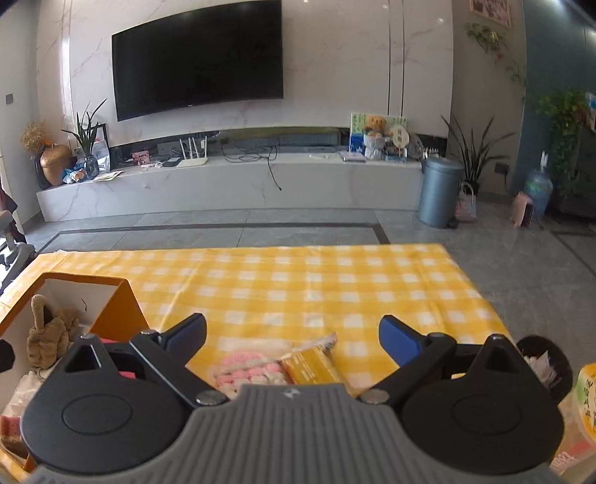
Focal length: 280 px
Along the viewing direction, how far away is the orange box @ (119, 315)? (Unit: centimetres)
29.0 centimetres.
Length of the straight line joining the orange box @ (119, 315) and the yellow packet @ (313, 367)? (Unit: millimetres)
241 millimetres.
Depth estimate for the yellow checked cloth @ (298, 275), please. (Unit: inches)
19.4 inches.
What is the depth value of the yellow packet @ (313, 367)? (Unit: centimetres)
29.0 centimetres.
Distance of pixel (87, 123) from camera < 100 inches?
Yes.
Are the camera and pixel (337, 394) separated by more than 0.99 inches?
Yes.
